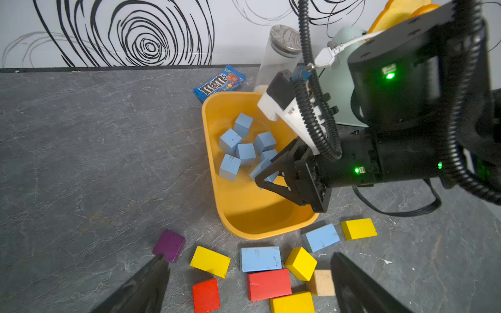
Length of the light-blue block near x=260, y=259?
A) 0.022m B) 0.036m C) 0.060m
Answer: C
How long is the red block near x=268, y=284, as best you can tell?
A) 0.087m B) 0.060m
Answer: B
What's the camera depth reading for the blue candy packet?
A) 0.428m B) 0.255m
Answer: A
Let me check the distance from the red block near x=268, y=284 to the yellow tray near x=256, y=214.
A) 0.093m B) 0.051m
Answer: A
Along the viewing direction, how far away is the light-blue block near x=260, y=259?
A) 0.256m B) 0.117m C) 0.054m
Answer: A
